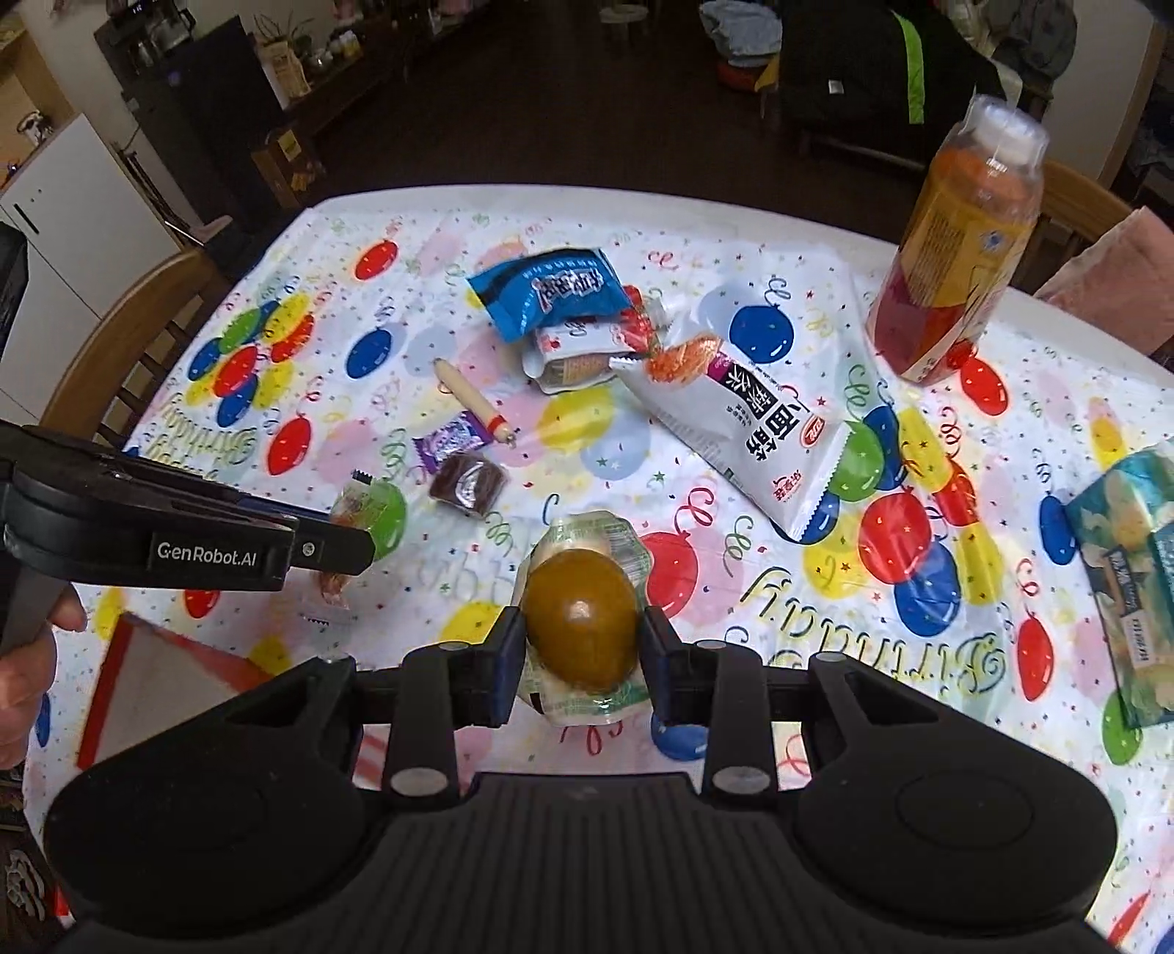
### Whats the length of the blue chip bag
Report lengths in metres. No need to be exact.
0.08 metres

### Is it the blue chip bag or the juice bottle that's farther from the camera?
the blue chip bag

